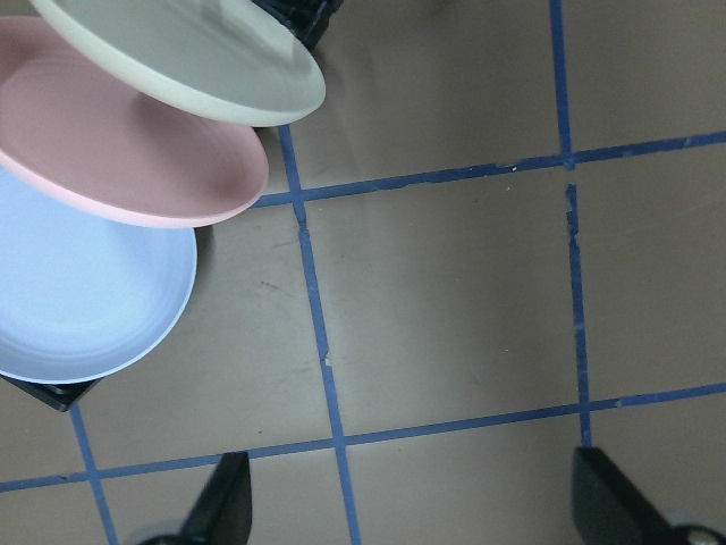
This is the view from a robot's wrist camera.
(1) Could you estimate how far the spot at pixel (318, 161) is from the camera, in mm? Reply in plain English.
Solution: From the lens, the spot at pixel (318, 161) is about 463 millimeters away.
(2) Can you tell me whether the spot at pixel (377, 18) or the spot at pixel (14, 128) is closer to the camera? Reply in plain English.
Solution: Looking at the spot at pixel (377, 18) and the spot at pixel (14, 128), what sits nearer the lens is the spot at pixel (14, 128).
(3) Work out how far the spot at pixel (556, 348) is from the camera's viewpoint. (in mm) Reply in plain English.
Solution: The z-distance from the camera to the spot at pixel (556, 348) is 511 millimeters.
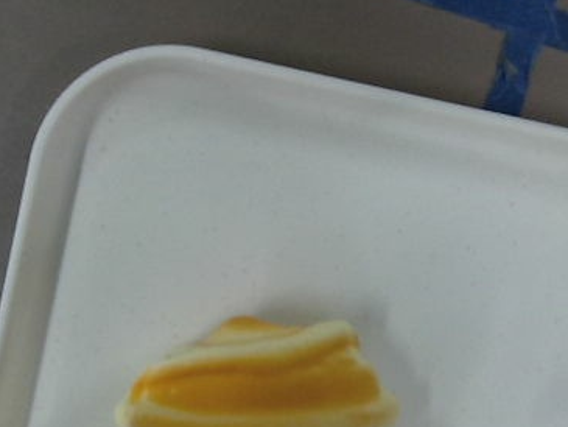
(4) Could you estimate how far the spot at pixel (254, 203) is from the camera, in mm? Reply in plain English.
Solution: From the lens, the spot at pixel (254, 203) is about 187 millimeters away.
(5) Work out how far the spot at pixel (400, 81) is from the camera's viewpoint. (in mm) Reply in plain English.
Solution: The z-distance from the camera to the spot at pixel (400, 81) is 191 millimeters.
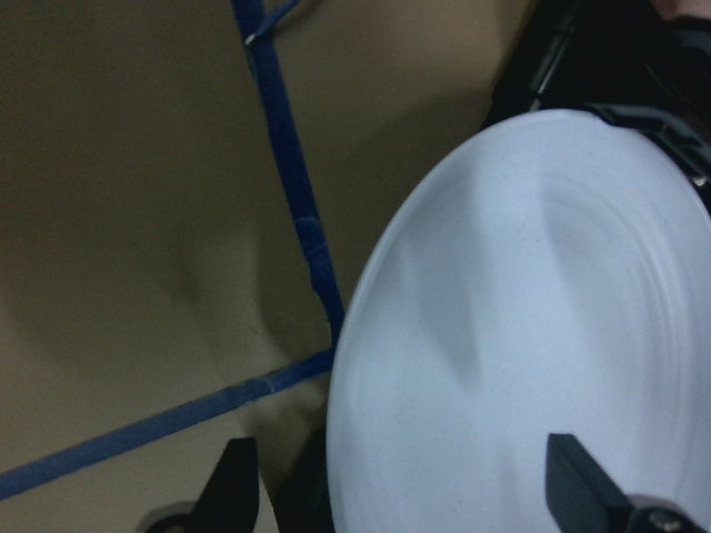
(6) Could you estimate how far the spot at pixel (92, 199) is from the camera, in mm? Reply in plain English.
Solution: From the lens, the spot at pixel (92, 199) is about 176 millimeters away.
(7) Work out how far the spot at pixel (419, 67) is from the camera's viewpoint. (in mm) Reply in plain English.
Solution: The z-distance from the camera to the spot at pixel (419, 67) is 200 millimeters.
